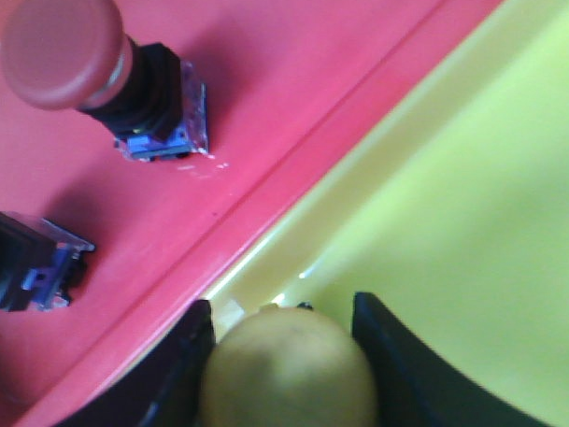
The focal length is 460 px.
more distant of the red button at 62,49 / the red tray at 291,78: The red tray.
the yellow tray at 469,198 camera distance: 18 cm.
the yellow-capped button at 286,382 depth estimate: 9 cm.
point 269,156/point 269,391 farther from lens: Point 269,156.
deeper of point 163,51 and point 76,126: Point 76,126.
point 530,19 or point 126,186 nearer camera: Point 530,19.
